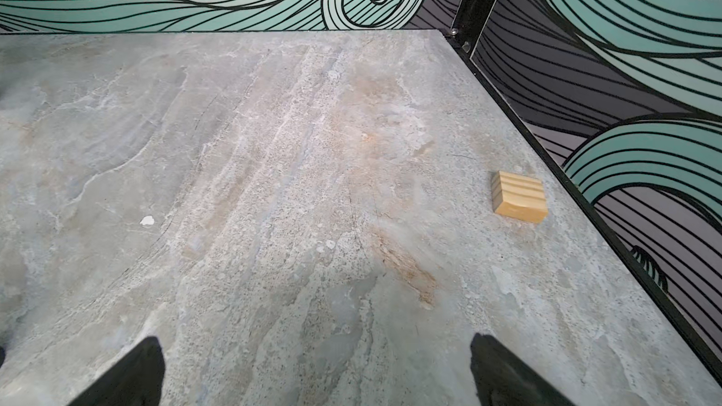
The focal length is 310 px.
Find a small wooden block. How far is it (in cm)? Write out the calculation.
Location: (518, 192)
Edges: (515, 218), (524, 177)
Span in pixels = √((524 - 515)² + (218 - 177)²) = 42 px
Real span ≈ 3.1 cm
Depth = focal length × real span / span in pixels = 310 × 3.1 / 42 = 22.9 cm
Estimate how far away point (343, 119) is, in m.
0.284
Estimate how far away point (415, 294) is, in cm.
18.4
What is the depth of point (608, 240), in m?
0.222
